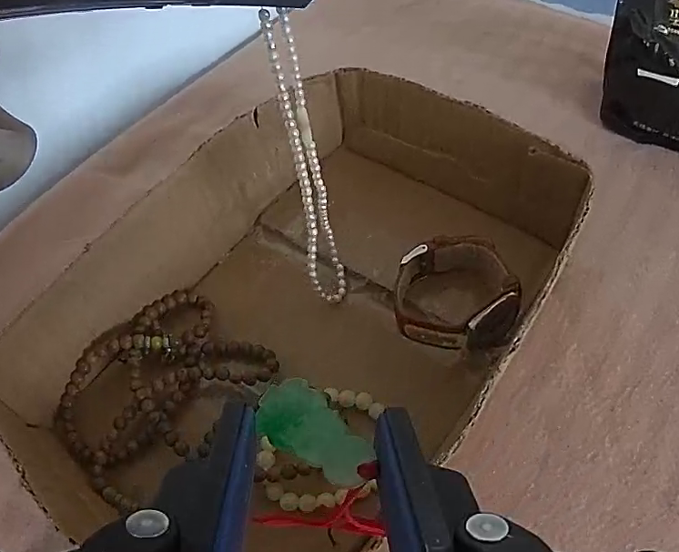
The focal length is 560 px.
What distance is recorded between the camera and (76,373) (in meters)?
0.250

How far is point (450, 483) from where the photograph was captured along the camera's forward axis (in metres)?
0.090

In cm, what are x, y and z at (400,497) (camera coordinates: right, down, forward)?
(1.0, 3.6, 8.6)

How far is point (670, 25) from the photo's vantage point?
0.283 metres

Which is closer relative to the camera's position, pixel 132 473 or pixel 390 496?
pixel 390 496

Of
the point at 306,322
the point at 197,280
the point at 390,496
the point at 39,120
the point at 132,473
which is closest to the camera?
the point at 390,496

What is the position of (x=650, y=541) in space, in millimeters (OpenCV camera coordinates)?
(134, 112, 193)

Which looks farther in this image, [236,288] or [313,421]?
[236,288]

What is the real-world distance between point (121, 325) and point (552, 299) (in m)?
0.220

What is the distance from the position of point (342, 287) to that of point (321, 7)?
12.70 inches

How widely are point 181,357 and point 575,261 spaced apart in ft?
0.697

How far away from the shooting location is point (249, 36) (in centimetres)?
47.8

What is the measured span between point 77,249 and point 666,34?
0.401 m

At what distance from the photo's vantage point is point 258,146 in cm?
30.0

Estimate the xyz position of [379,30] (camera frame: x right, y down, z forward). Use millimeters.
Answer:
(37, -214, 457)

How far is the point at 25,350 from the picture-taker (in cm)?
22.5

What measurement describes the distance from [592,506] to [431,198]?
188 millimetres

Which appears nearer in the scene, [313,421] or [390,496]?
[390,496]

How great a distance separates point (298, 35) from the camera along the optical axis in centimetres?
46.2

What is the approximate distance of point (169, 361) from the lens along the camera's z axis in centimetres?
25.9

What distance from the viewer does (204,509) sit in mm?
79

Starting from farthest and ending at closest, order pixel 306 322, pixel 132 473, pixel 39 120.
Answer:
pixel 39 120 → pixel 306 322 → pixel 132 473

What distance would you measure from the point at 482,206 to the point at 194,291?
166mm
